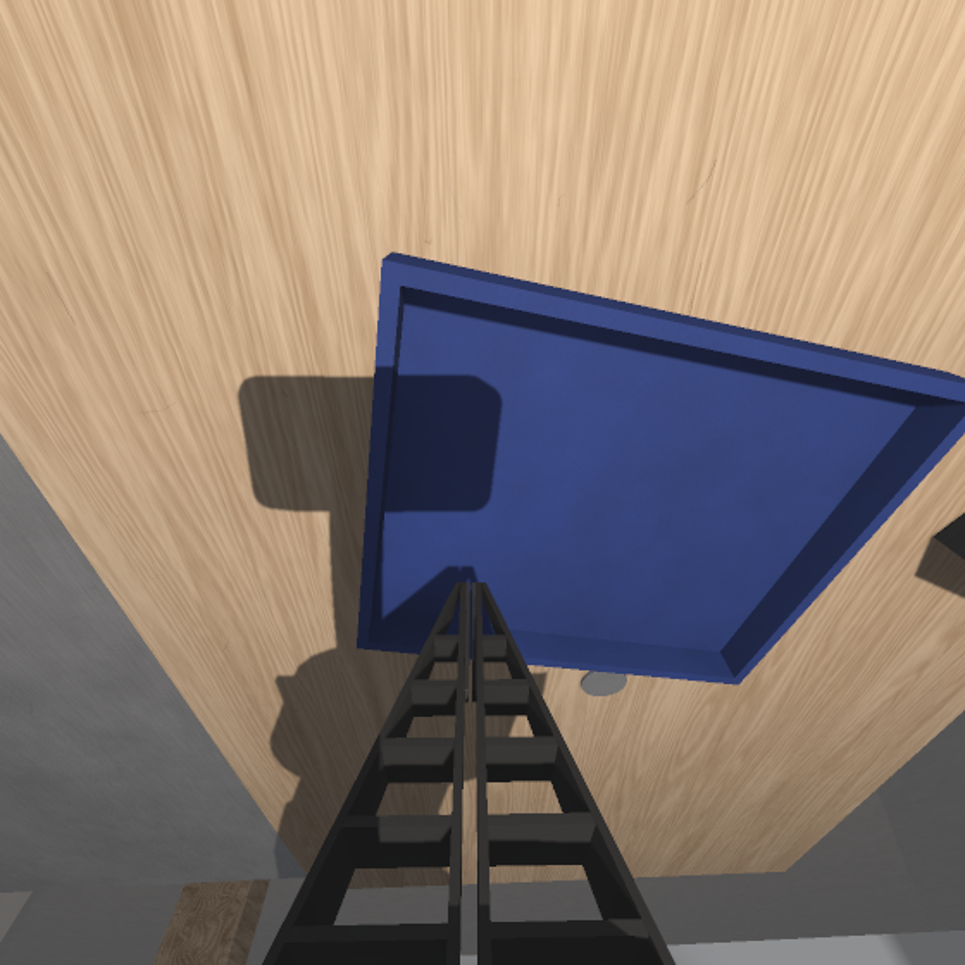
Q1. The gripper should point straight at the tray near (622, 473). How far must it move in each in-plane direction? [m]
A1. Slide 0.053m right and 0.031m up.

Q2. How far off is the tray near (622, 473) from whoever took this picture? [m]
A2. I'd estimate 0.150m.

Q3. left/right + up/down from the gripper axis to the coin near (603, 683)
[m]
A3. Go 0.066m right and 0.096m down.

